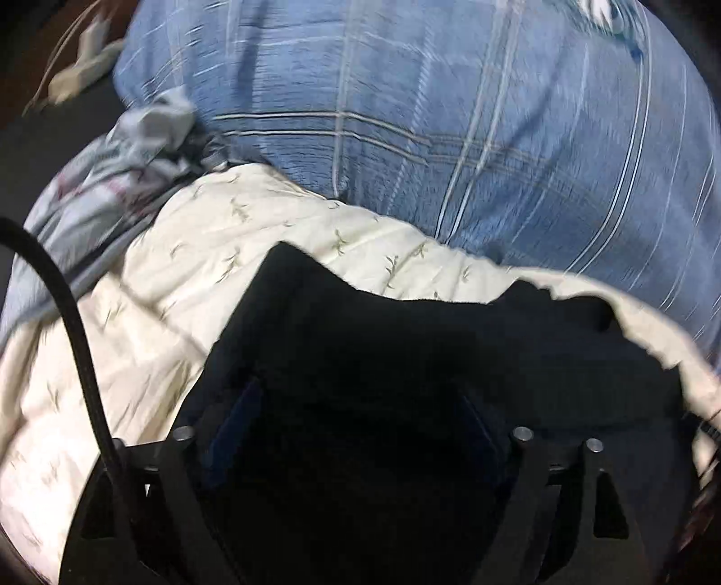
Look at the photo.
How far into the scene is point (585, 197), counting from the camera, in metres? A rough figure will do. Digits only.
0.18
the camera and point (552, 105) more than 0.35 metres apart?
No.
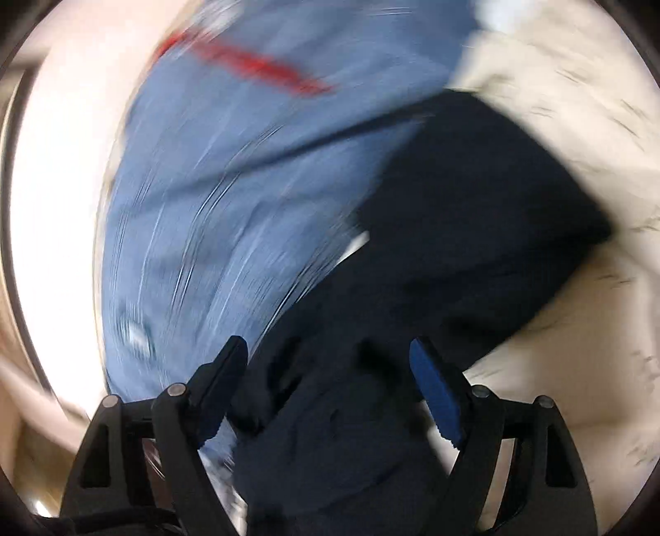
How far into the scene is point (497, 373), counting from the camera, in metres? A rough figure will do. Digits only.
0.11
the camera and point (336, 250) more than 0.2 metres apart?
Yes.
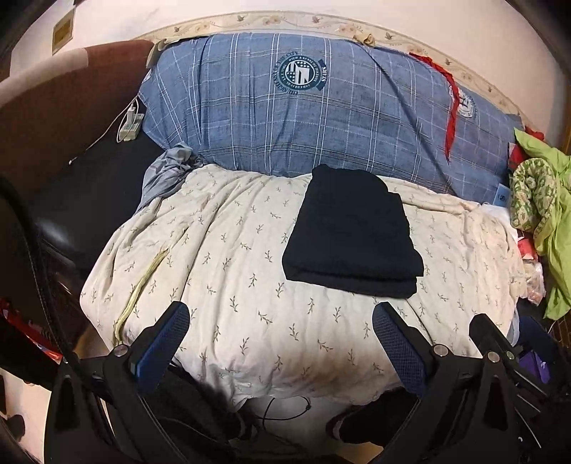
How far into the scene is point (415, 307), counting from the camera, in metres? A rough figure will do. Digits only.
0.34
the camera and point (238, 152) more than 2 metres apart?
No.
